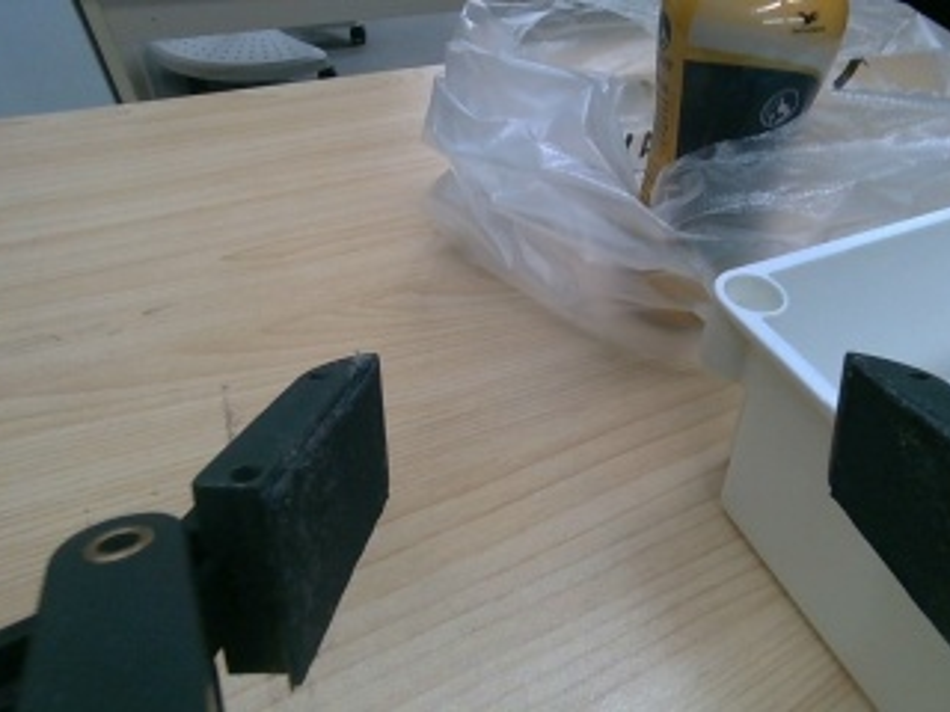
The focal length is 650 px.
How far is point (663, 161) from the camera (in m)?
0.233
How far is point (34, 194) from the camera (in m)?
0.316
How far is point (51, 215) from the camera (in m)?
0.305
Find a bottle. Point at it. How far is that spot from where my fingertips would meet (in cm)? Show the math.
Where the fingertips would meet: at (599, 399), depth ≈ 11.4 cm
Bottle: at (746, 51), depth ≈ 19.2 cm
Forward = object depth − fingertip depth = 19.2 − 11.4 = 7.8 cm
Right of the fingertips ≈ 5.1 cm
Down from the fingertips ≈ -9.9 cm
Total distance = √(forward² + right² + down²) = √(7.8² + 5.1² + (-9.9)²) = 13.6 cm
